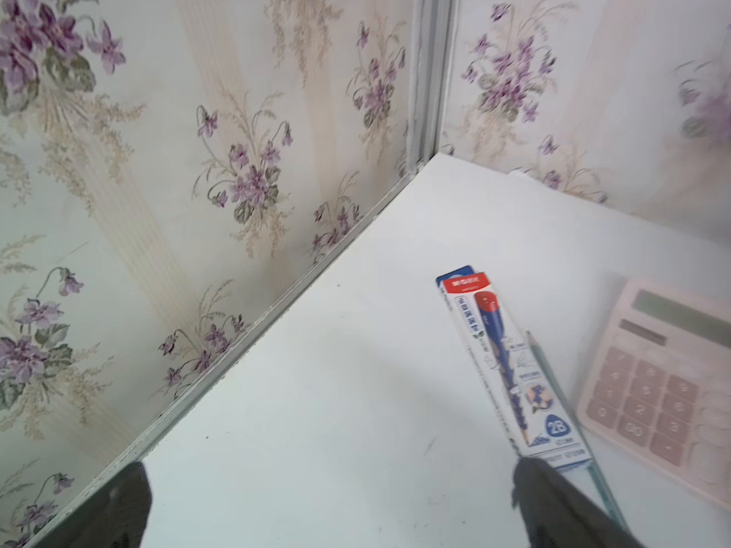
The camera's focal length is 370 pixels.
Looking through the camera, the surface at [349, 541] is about 0.28 m away.
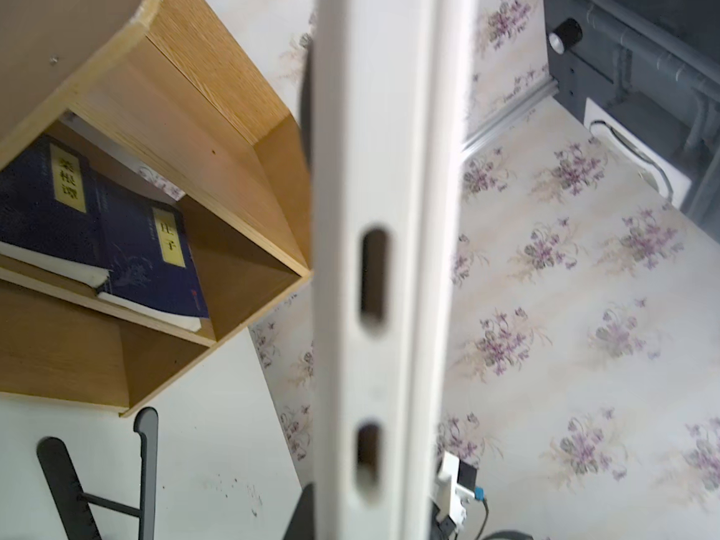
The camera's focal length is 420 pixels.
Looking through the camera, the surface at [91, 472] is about 0.50 m away.
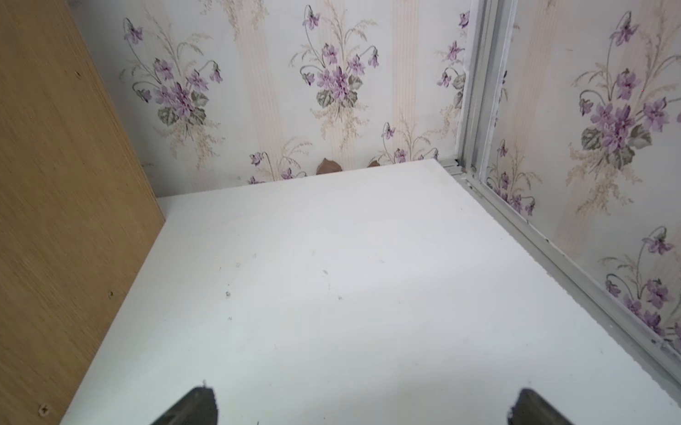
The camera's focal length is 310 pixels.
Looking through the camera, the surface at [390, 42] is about 0.45 m away.
